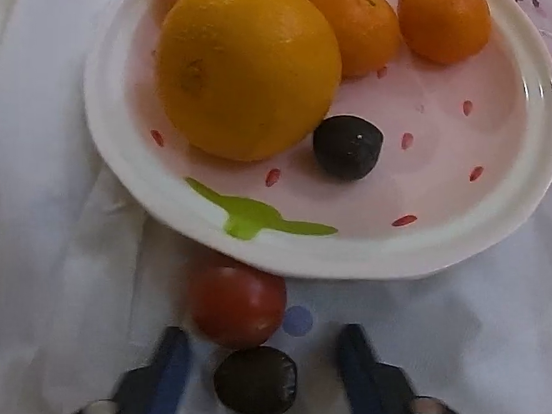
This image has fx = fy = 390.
In this shot, the vertical image direction of the red tomato at (235, 303) with respect to the white plate at (471, 156) is down.
If the red tomato at (235, 303) were picked up and set down at the white plate at (471, 156), it would have traveled across the image to the right.
